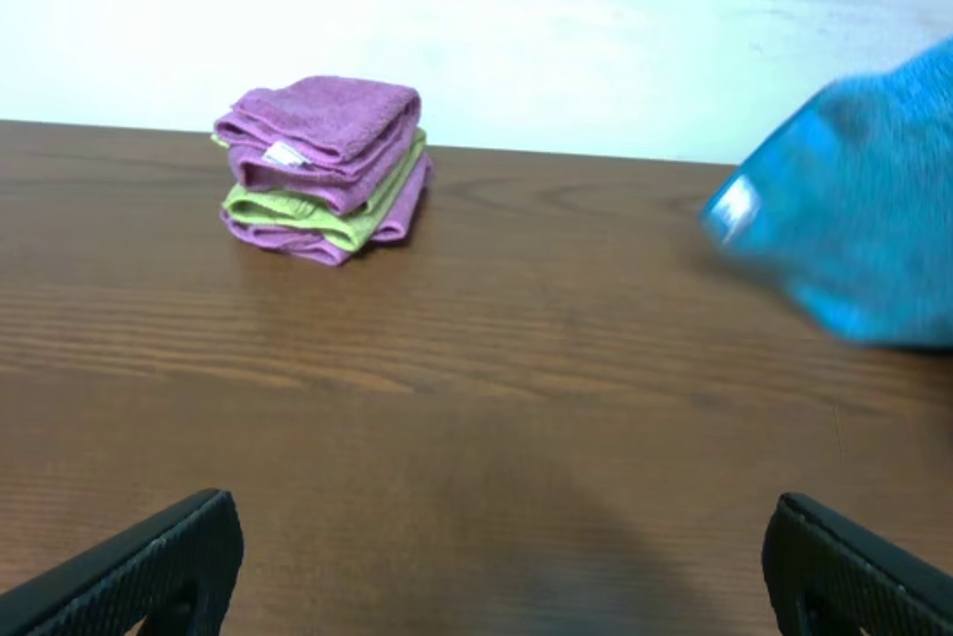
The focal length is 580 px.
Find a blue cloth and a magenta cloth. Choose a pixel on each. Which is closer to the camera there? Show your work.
Blue cloth: pixel (888, 204), depth ≈ 31.5 cm
Magenta cloth: pixel (343, 117), depth ≈ 39.9 cm
Comparison: 31.5 < 39.9
Answer: blue cloth
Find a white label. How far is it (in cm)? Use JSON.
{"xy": [279, 156], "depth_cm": 35.7}
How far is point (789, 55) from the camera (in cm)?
55.4
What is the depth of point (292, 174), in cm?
36.3
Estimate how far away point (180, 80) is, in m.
0.57
